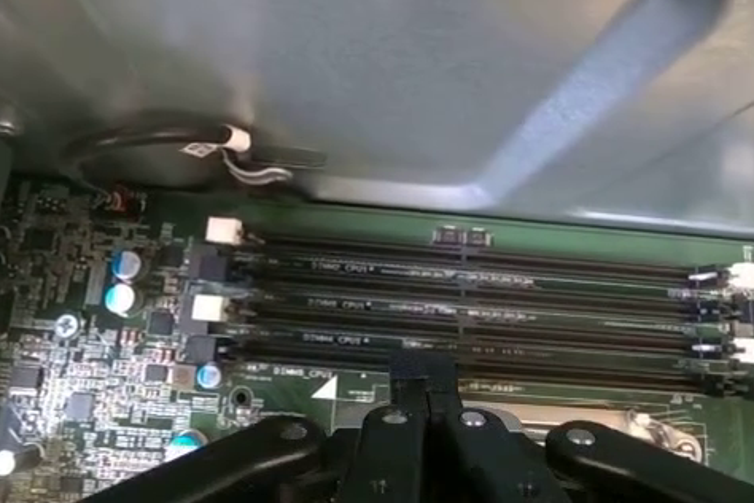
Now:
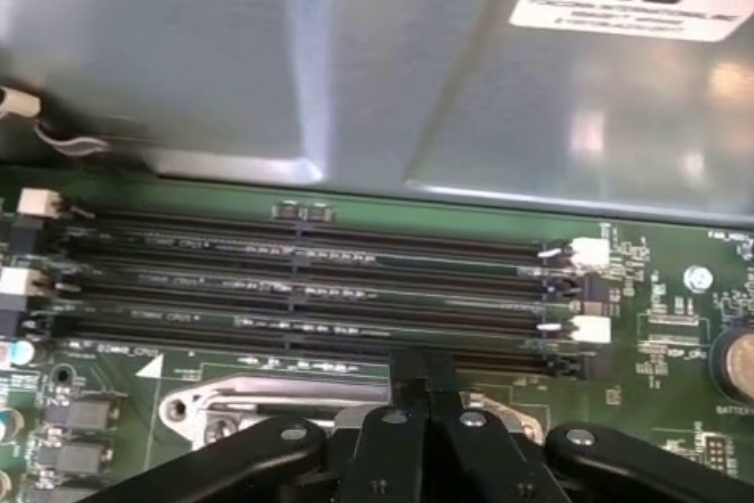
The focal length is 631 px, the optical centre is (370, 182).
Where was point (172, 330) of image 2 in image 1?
[344, 352]
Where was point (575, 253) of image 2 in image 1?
[733, 277]
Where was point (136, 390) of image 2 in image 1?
[312, 411]
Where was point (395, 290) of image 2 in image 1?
[555, 312]
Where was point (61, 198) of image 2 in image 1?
[242, 226]
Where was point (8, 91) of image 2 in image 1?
[233, 129]
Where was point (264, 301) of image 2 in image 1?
[431, 324]
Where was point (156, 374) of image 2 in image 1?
[331, 396]
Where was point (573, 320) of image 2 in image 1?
[735, 342]
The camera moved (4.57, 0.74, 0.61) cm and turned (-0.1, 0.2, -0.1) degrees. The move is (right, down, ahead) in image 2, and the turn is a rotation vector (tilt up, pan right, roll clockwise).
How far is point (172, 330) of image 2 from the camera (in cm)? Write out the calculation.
Same point in image 1: (344, 352)
Lens distortion: small
Without the rotation = (344, 352) rotated by (0.1, -0.2, 0.1) degrees = (342, 351)
Shift in x = 342 - 172 = 170 px
Pixels from centre = 342 - 370 = -28 px
Depth = (focal length * move right - pixels from centre * move ahead) / shift = (631 * 4.57 - (-28) * 0.61) / 170 = (2883.67 - (-17.08)) / 170 = 2900.75 / 170 = 17.1 cm
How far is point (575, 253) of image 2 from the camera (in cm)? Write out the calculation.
Same point in image 1: (733, 277)
Lens distortion: small
Without the rotation = (733, 277) rotated by (0.1, -0.2, 0.1) degrees = (730, 276)
Shift in x = 730 - 575 = 155 px
Pixels from centre = 730 - 370 = 360 px
Depth = (focal length * move right - pixels from centre * move ahead) / shift = (631 * 4.57 - 360 * 0.61) / 155 = (2883.67 - 219.6) / 155 = 2664.07 / 155 = 17.2 cm
